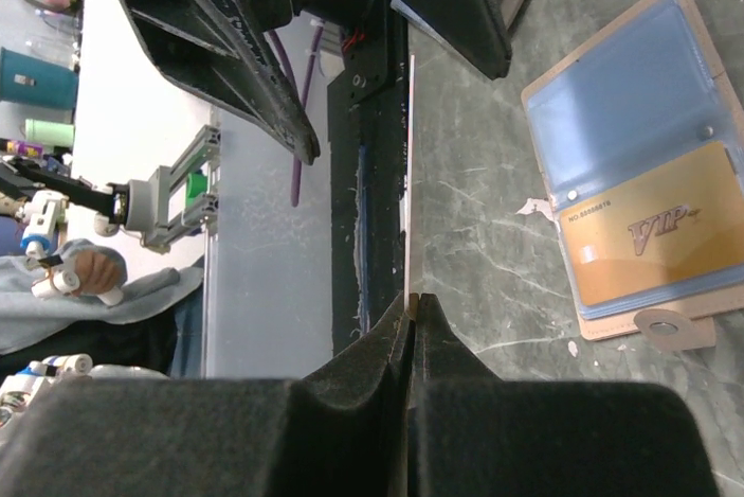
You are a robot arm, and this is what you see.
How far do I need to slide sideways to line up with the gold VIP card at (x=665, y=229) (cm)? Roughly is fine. right 12
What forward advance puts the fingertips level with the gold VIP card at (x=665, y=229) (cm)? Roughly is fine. 7
